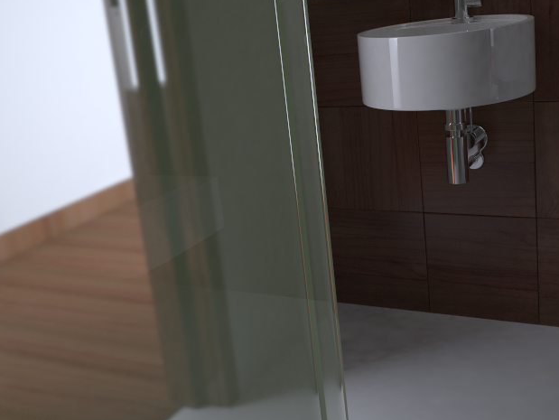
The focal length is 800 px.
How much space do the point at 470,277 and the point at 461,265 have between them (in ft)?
0.15

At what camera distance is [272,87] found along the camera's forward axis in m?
0.66

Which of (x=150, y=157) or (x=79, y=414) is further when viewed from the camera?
(x=150, y=157)

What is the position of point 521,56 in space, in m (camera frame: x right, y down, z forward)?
(0.54, -0.34, 1.81)

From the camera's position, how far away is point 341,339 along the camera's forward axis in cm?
233

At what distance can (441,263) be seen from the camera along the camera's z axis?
7.76 feet

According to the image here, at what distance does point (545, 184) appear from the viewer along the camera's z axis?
7.06 feet

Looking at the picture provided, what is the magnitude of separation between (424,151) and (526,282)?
1.51 ft

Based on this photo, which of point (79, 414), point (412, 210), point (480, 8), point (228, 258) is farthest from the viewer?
point (412, 210)

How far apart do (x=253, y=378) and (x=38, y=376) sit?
0.80 ft

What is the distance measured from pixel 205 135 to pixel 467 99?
131cm

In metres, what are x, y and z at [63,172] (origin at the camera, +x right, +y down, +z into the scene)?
(-0.12, -0.02, 0.45)

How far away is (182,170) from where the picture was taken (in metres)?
0.56

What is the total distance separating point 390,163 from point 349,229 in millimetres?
261

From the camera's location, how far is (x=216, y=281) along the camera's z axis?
1.97 feet

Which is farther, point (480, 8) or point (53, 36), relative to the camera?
point (480, 8)

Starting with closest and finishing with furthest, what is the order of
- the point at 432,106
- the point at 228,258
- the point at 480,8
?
the point at 228,258, the point at 432,106, the point at 480,8

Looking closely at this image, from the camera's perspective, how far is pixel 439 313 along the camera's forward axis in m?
2.42

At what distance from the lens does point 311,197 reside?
0.73 m

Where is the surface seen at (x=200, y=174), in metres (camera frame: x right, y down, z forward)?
(-0.06, -0.03, 0.58)

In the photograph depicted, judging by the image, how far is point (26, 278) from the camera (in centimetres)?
43

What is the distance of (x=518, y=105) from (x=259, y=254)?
163 cm
